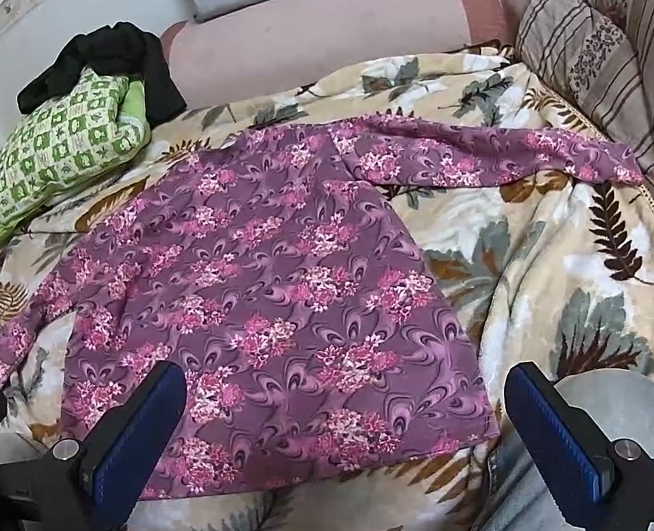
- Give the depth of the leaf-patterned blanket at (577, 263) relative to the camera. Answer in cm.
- 33.6 centimetres
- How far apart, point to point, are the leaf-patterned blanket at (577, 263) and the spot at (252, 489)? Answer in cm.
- 37.6 centimetres
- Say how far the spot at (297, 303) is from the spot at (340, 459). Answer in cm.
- 17.1 centimetres
